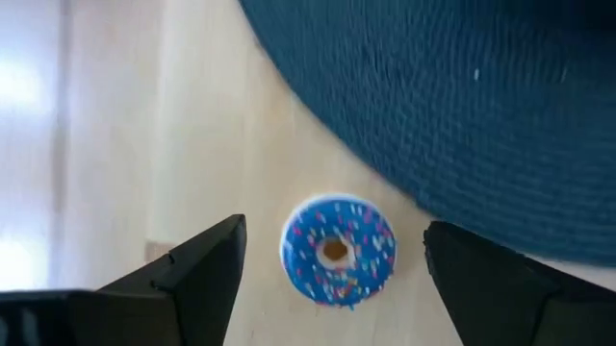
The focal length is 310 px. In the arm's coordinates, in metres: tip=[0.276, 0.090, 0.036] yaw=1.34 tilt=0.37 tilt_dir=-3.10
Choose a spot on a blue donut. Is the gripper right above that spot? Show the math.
Blue donut: at (338, 252)
Where the gripper would land: (340, 224)
Error right in the picture: about -0.001 m
Error up in the picture: about -0.013 m
Picture right, in the arm's axes = (cos(yaw), sin(yaw)) = (cos(1.34), sin(1.34)) = (0.229, 0.973)
Picture up, in the arm's axes = (-sin(yaw), cos(yaw)) = (-0.973, 0.229)
Move = error right * picture right + error up * picture up = -0.001 * (0.229, 0.973) + (-0.013) * (-0.973, 0.229) = (0.012, -0.004) m
Target = tip + move = (0.276, 0.090) + (0.012, -0.004) = (0.288, 0.086) m
Distance to move = sqrt(0.012^2 + (-0.004)^2) = 0.013 m
Lined up (within 0.02 m)? 0.013 < 0.02, so yes
